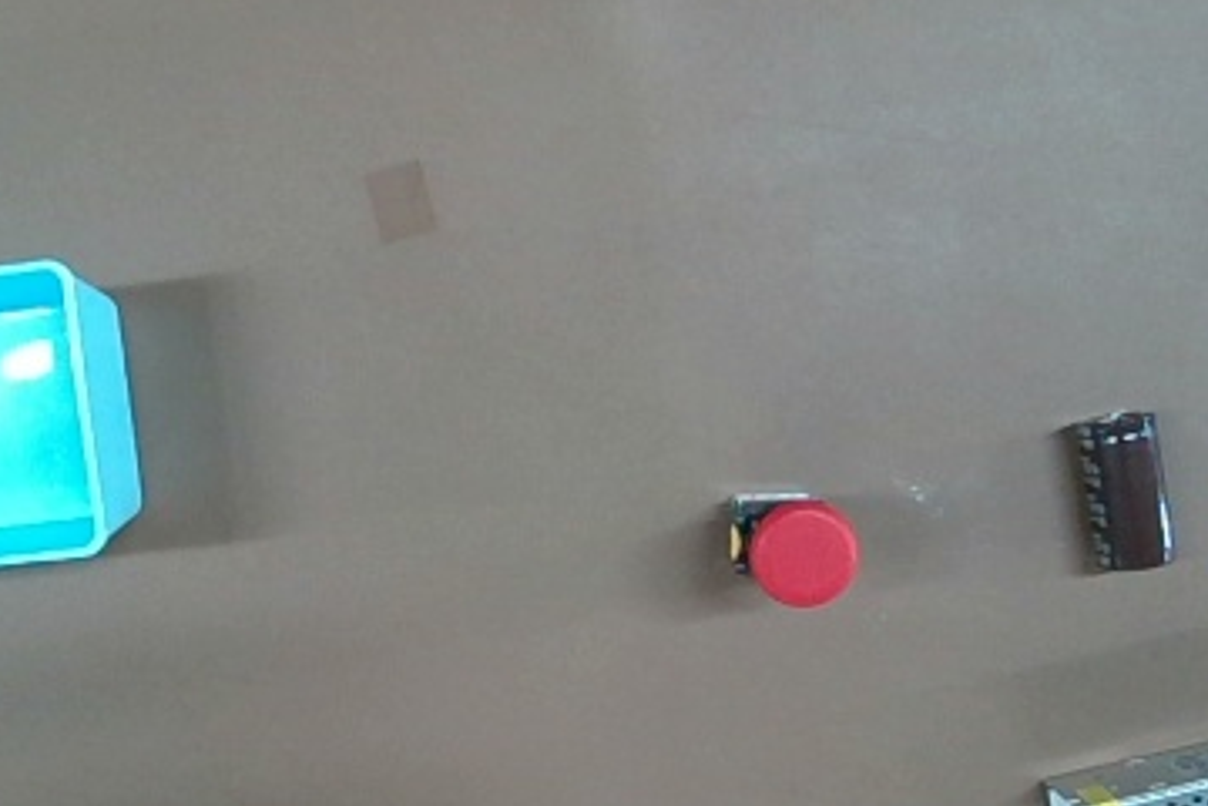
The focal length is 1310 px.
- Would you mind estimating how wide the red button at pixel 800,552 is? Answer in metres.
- 0.039 m.
